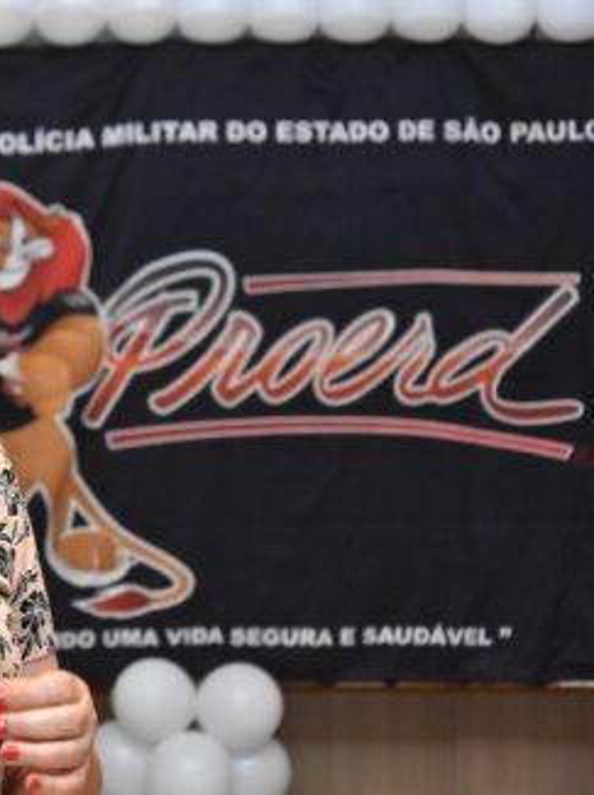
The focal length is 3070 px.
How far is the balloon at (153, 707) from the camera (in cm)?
515.0
